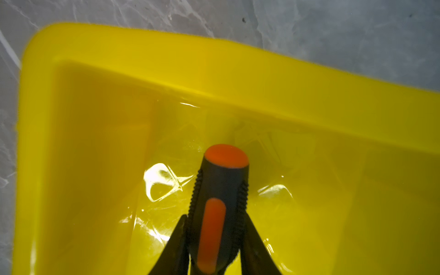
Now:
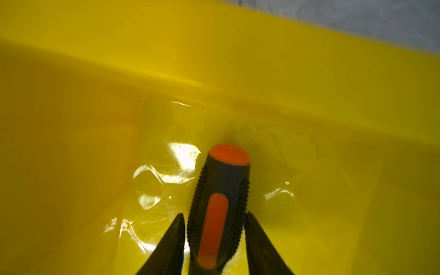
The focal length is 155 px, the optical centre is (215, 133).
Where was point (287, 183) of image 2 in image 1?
[282, 176]
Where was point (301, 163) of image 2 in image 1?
[295, 159]
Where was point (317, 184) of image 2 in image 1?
[308, 178]
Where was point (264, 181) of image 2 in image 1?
[262, 175]
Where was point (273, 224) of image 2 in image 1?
[269, 213]
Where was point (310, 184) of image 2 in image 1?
[302, 178]
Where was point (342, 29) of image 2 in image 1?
[332, 44]
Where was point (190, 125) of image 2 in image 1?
[198, 125]
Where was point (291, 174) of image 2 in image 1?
[286, 169]
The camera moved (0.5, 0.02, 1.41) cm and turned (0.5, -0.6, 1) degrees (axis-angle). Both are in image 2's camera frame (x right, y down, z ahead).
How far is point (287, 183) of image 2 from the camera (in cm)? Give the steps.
Same point in image 1: (282, 176)
Lens distortion: small
Corrected for the turn = (282, 176) rotated by (-0.5, 0.6, -1) degrees = (285, 176)
Disparity in y = 176 - 183 = -7 px, too small to triangulate
Estimated depth ≈ 10.3 cm
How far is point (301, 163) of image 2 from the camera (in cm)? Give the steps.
Same point in image 1: (295, 159)
Lens distortion: small
Corrected for the turn = (295, 159) rotated by (-0.5, 0.6, -1) degrees = (298, 159)
Disparity in y = 159 - 163 = -4 px, too small to triangulate
Estimated depth ≈ 10.2 cm
